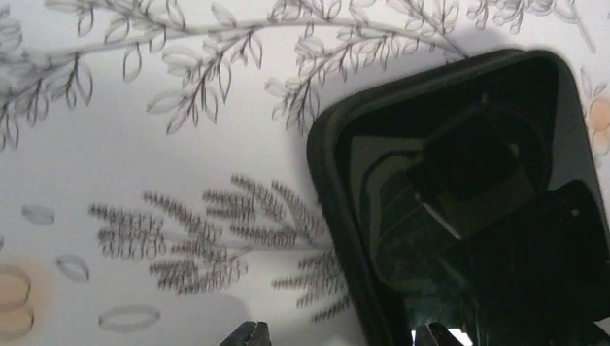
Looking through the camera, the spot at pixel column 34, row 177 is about 8.4 centimetres away.
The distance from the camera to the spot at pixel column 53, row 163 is 8.5 centimetres.
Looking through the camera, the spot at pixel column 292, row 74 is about 10.2 centimetres away.
